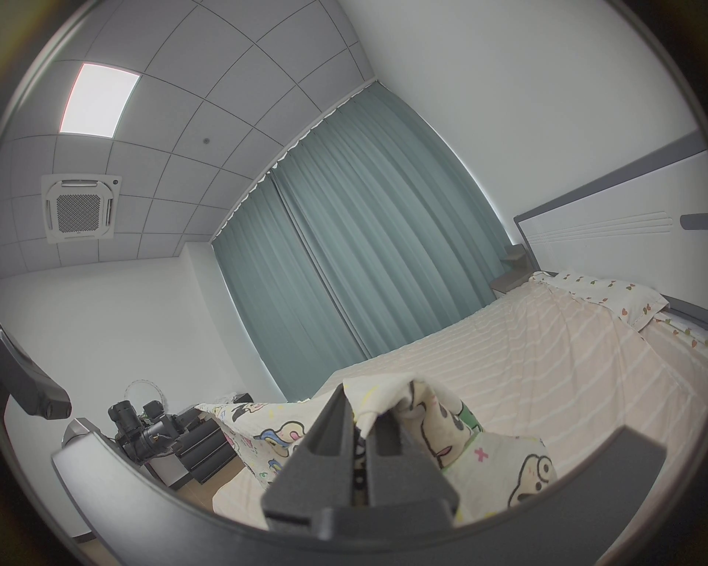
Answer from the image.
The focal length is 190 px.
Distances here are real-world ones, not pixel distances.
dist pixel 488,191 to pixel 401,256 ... 0.94 m
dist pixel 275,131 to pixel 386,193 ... 1.43 m
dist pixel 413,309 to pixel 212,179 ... 2.64 m
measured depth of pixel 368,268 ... 1.84 m
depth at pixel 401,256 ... 1.72 m
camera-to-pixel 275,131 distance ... 1.67 m
